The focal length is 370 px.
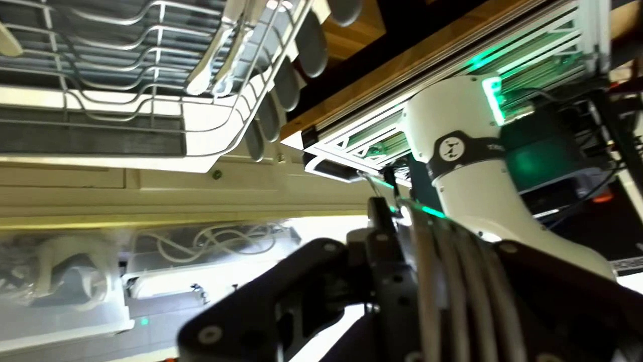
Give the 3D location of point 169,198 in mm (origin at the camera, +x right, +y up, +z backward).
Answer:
(-481, -53, -1143)

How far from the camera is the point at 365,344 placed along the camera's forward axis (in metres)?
0.08

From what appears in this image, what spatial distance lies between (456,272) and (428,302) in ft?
0.06

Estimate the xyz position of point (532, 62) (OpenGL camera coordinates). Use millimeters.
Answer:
(341, 195, -603)

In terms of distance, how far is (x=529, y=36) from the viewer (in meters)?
0.54

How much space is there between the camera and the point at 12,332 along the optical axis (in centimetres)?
86.5

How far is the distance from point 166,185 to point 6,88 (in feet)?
2.56

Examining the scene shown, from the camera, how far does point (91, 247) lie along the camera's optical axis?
3.337 ft

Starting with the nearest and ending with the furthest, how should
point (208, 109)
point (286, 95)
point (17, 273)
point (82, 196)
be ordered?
1. point (286, 95)
2. point (208, 109)
3. point (17, 273)
4. point (82, 196)

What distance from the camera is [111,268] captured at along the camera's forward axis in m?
1.03

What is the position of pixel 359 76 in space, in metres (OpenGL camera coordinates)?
(0.063, 0.185, -0.647)

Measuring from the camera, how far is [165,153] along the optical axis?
45.7 centimetres

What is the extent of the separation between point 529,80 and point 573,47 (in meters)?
0.08

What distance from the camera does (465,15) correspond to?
1.776ft

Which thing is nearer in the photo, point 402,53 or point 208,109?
point 208,109

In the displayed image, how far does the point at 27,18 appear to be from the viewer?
1.073 ft

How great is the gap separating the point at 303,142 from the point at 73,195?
71.1cm

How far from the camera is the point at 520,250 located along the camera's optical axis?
118 millimetres

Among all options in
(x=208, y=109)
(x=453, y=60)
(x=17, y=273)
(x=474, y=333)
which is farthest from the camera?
(x=17, y=273)

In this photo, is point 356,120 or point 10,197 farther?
point 10,197

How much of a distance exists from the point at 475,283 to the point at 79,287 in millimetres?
1141

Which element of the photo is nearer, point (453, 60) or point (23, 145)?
point (23, 145)
